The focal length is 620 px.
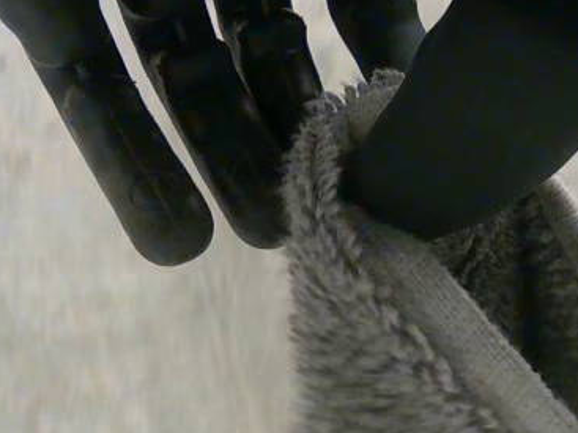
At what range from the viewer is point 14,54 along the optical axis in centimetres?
53.3

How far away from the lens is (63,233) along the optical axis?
0.518m

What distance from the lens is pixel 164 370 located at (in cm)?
52.0

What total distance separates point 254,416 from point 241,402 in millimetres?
17

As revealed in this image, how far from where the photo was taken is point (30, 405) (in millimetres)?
487

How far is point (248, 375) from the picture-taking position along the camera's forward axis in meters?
0.539

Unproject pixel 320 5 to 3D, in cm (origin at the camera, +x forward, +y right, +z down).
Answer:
(63.0, 3.3, -21.0)

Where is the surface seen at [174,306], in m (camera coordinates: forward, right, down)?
(0.532, -0.097, 0.077)

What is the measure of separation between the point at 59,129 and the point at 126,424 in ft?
0.816

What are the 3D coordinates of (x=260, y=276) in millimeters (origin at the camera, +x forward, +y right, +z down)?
(558, -25, 55)

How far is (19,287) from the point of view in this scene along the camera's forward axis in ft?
1.643

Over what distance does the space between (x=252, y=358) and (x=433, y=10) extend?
1.375ft

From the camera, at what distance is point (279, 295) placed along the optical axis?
1.838 feet

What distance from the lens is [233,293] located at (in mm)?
549

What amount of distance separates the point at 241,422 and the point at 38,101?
0.319 metres

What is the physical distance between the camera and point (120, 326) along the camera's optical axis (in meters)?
0.516
